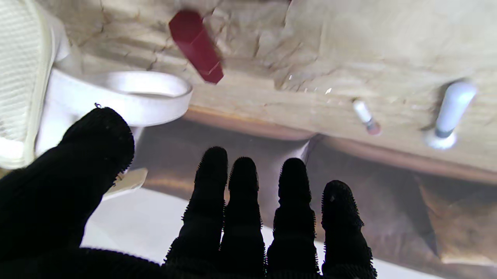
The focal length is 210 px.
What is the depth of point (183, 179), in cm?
49.0
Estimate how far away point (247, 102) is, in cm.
35.5
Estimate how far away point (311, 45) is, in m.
0.137
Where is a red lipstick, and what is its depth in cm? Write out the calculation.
Pixel: (196, 45)
Edges: (183, 54), (212, 40)
Apparent span = sqrt((212 - 183)^2 + (54 - 40)^2) = 32 px
Physical span ≈ 2.4 cm
Distance from the camera = focal length * physical span / apparent span = 210 * 2.4 / 32 = 15.8 cm
